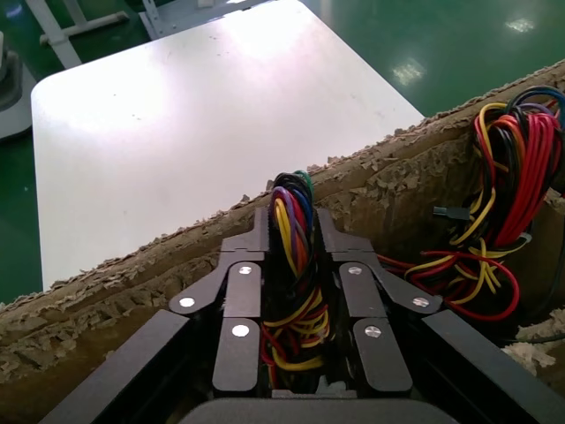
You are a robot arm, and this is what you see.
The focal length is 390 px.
Say whether point (177, 137) is located less than 30 centimetres from the camera that shot this.
=> no
ok so point (472, 211) and point (149, 166), which one is further away from the camera in this shot
Reply in plain English.
=> Of point (472, 211) and point (149, 166), the one with the larger depth is point (149, 166).
Quick check: how far is point (221, 57) from point (381, 56)? Reply in plain English.
=> The 3D distance between point (221, 57) and point (381, 56) comes to 114.8 centimetres.
What distance is point (221, 57) from the camera at? Reply in plain English.
=> The camera sees point (221, 57) at a depth of 72.7 centimetres.
What's the camera's distance to point (381, 56)? Reply in plain English.
=> Point (381, 56) lies at roughly 166.8 centimetres from the camera.
How much extra depth does point (168, 50) have over point (278, 117)? Reply in plain English.
=> The depth of point (168, 50) minus the depth of point (278, 117) comes out to 16.3 centimetres.
Please determine how far apart point (278, 117) and point (168, 50) are. Reply in plain English.
=> Point (168, 50) lies at a distance from point (278, 117) of about 33.0 centimetres.
